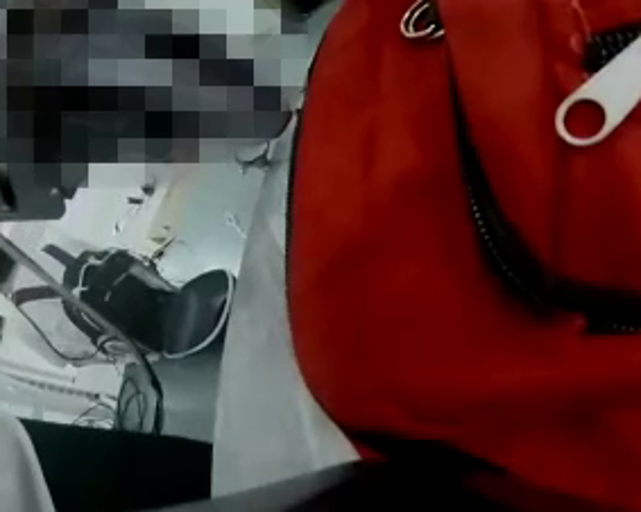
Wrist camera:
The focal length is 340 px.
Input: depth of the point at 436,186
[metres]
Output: 0.109 metres or so.
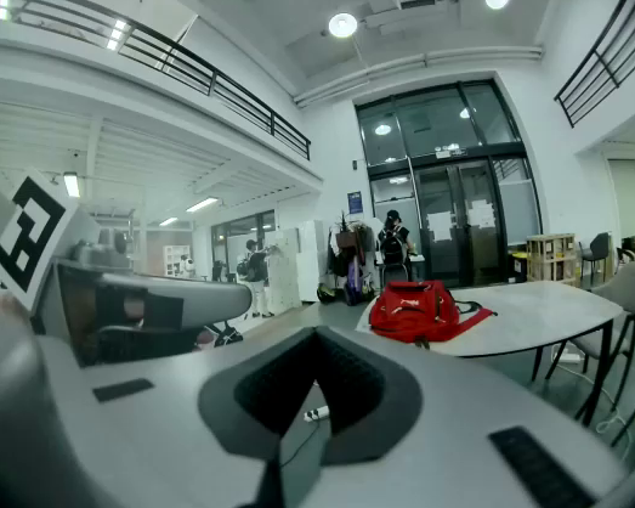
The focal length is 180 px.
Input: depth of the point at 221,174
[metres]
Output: 2.585 metres or so.
